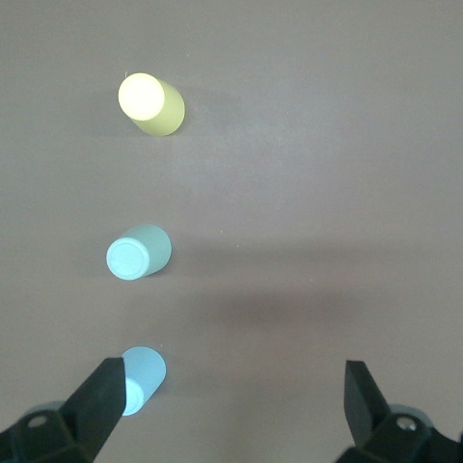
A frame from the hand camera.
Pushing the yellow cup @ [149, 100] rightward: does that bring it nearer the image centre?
Yes
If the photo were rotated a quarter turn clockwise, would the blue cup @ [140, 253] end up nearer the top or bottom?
Top
